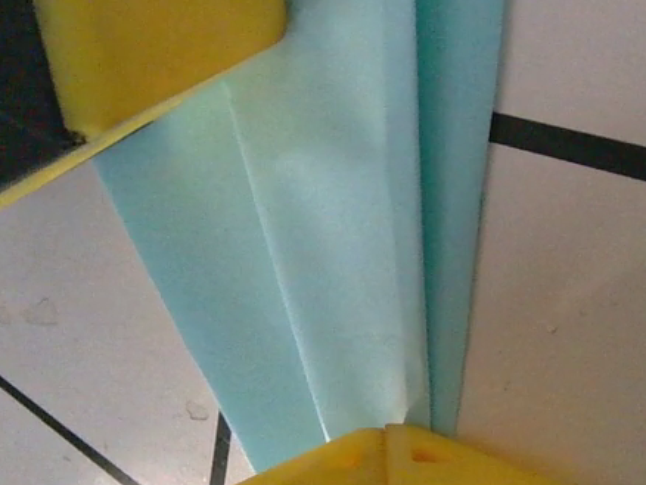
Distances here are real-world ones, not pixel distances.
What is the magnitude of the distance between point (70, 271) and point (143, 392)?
0.035 metres

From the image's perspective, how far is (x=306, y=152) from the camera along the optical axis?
9.6 centimetres

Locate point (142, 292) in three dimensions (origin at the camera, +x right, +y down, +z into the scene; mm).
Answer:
(-39, 11, 129)

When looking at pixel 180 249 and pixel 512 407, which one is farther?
pixel 180 249

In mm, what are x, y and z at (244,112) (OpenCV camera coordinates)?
(-13, -22, 101)

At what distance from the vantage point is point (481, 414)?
8.5cm

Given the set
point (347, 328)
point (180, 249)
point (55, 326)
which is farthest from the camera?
point (55, 326)

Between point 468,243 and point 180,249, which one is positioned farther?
point 180,249

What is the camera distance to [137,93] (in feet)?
0.231

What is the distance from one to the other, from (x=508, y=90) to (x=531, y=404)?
0.144 ft

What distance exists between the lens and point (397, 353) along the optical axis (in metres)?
0.092

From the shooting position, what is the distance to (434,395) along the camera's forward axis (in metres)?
0.089

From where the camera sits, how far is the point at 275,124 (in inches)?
3.86

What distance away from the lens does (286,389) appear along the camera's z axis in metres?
0.109

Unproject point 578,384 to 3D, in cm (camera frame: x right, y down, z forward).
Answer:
(3.5, 1.9, 7.6)

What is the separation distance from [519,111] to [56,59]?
0.182 ft

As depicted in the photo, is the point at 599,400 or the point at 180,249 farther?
the point at 180,249

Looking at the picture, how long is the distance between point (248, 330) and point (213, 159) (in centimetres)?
3.3

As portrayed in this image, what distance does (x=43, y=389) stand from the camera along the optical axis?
160 mm

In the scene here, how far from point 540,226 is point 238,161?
55 millimetres

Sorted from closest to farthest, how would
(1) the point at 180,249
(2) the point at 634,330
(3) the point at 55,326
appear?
1. (2) the point at 634,330
2. (1) the point at 180,249
3. (3) the point at 55,326

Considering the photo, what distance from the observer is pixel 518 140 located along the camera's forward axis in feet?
0.249

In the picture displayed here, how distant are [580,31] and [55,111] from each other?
0.062 metres
